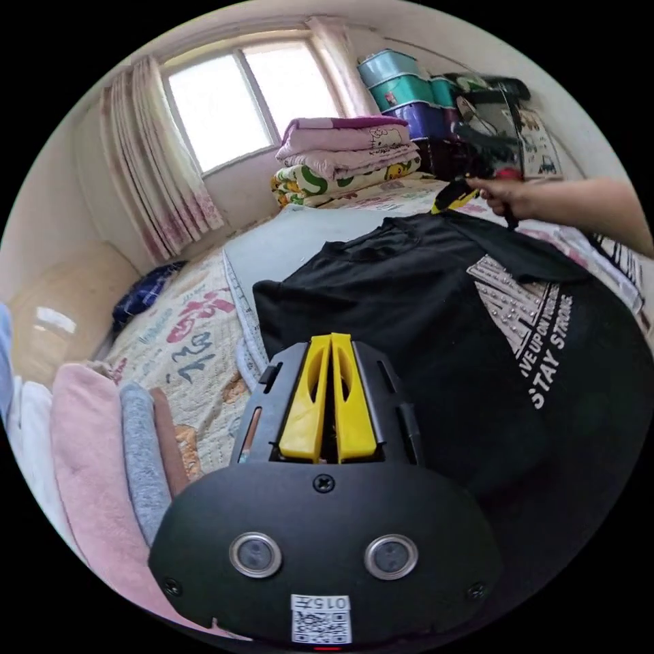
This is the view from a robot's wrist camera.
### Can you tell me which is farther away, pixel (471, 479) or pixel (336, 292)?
Pixel (336, 292).

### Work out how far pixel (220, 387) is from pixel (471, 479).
10.9 inches.

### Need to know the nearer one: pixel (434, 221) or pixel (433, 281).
Pixel (433, 281).

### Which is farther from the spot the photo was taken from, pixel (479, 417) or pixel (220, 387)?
Pixel (220, 387).

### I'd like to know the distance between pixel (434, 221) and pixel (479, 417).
16.1 inches.

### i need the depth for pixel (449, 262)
9.1 inches.

